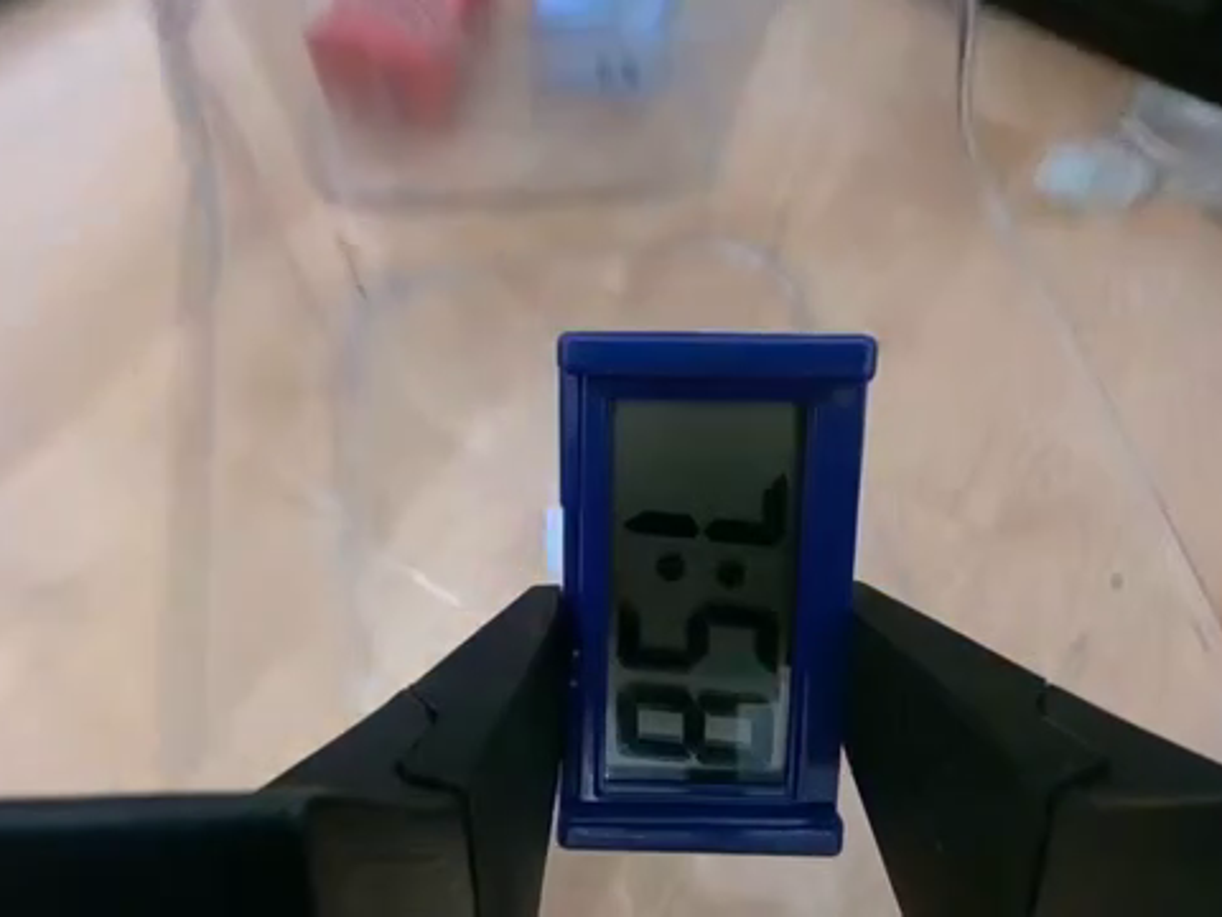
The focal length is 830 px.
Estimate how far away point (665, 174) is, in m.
0.293
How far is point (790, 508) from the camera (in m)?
0.095
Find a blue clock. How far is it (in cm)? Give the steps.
Position in the image: (714, 587)
Endpoints: (708, 851), (715, 334)
Apparent size = √((715 - 708)² + (851 - 334)²) = 517 px
Actual size ≈ 5.9 cm
Depth = focal length · actual size / apparent size = 830 · 5.9 / 517 = 9.5 cm
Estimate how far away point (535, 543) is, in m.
0.226
